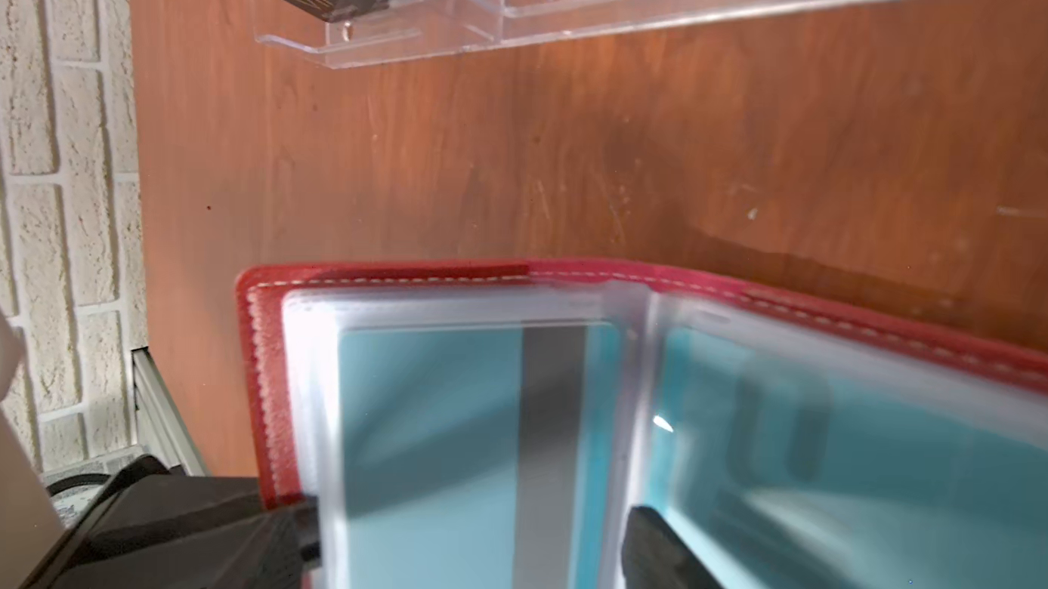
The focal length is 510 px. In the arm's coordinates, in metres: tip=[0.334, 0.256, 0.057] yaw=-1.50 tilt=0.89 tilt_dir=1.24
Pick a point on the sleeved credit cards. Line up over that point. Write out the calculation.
Sleeved credit cards: pixel (446, 494)
Spot straight below the gripper: (486, 516)
Gap right in the picture ≈ -0.006 m
Gap up in the picture ≈ 0.003 m
Picture right, in the arm's axes = (cos(yaw), sin(yaw)) = (cos(-1.50), sin(-1.50)) = (0.071, -0.997)
Picture up, in the arm's axes = (-sin(yaw), cos(yaw)) = (0.997, 0.071)
Move = gap right × picture right + gap up × picture up = -0.006 × (0.071, -0.997) + 0.003 × (0.997, 0.071) = (0.003, 0.006) m
Goal = tip + move = (0.334, 0.256) + (0.003, 0.006) = (0.337, 0.262) m
Distance to move = √(0.003² + 0.006²) = 0.007 m
Lined up before moving (within 0.02 m)? 0.007 < 0.02, so yes
